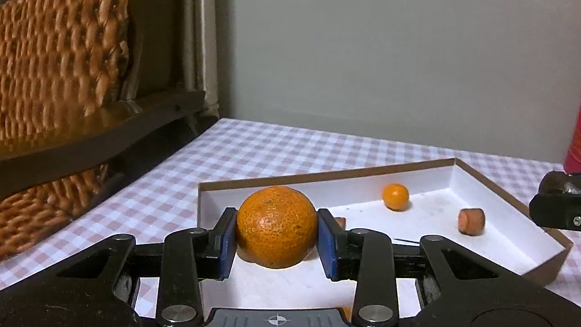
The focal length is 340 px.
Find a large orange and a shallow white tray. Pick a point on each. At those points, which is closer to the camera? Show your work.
Large orange: pixel (276, 226), depth: about 12.8 cm
Shallow white tray: pixel (515, 232), depth: about 28.8 cm
Depths: 12.8 < 28.8
Closer: large orange
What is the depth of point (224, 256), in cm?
10.2
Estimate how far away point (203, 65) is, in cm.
65.4
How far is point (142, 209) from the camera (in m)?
0.364
